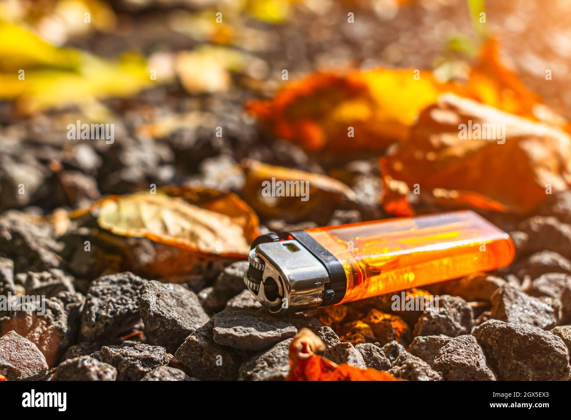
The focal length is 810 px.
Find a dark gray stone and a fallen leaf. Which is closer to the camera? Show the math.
Dark gray stone: at (249, 329), depth: about 20.6 cm
Fallen leaf: at (385, 103), depth: about 30.5 cm
Depths: 20.6 < 30.5
Answer: dark gray stone
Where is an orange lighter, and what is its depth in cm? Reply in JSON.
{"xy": [370, 258], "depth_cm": 21.6}
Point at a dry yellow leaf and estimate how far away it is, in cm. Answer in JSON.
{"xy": [173, 223], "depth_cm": 24.9}
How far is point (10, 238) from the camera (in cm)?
24.7
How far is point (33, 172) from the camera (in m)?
0.302
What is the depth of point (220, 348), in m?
0.208
